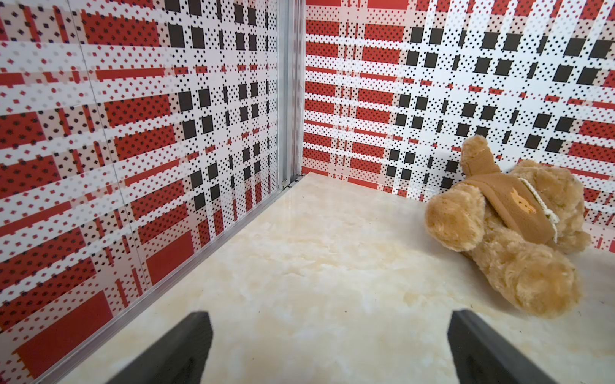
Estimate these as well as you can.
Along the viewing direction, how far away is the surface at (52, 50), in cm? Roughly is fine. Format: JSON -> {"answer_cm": 21}
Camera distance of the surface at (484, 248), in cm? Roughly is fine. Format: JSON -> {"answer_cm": 28}
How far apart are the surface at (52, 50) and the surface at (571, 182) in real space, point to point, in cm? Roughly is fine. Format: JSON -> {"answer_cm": 58}
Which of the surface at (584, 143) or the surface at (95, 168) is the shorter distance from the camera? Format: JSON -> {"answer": "surface at (95, 168)"}
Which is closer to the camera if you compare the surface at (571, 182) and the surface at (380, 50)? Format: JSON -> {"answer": "surface at (571, 182)"}
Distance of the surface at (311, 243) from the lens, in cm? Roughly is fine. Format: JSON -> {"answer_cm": 37}
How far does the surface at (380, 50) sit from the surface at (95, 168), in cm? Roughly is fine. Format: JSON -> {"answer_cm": 44}
